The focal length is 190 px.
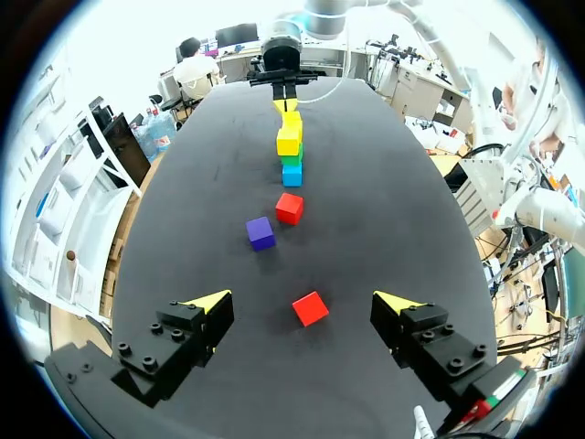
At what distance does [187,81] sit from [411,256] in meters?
2.268

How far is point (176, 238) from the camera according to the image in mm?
267

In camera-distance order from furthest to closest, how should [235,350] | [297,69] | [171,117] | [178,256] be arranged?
[171,117] → [297,69] → [178,256] → [235,350]

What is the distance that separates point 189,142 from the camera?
1.340 ft

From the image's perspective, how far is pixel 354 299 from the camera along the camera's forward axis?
226 mm

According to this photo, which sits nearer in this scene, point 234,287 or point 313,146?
point 234,287

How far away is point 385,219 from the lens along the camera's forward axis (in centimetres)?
29.1

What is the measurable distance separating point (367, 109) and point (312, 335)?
0.611 meters

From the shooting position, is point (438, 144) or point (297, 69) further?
point (438, 144)

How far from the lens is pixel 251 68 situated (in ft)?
6.714

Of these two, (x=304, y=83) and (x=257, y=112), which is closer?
(x=304, y=83)

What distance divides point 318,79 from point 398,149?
53.8 cm

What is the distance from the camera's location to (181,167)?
1.166 ft

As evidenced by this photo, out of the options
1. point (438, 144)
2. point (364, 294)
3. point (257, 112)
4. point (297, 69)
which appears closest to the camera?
point (364, 294)

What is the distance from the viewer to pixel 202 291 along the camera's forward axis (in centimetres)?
22.6

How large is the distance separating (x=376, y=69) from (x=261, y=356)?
315.0 cm

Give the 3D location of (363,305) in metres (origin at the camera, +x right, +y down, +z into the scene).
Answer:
(0.079, 0.104, 0.222)

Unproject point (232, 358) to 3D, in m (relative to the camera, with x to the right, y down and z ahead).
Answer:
(-0.084, 0.164, 0.182)

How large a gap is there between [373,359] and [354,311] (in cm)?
7.2

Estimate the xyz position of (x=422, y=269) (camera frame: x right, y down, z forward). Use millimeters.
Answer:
(183, 69, 244)

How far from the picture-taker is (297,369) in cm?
17.8

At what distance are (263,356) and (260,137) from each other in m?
0.416

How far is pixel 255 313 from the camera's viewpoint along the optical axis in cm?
21.5
